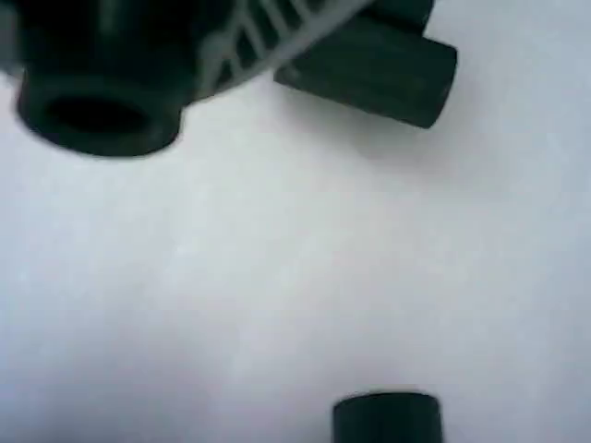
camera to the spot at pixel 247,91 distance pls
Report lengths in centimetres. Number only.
17
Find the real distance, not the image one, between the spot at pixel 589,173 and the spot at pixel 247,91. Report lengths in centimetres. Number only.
15
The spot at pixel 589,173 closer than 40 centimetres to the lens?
Yep.
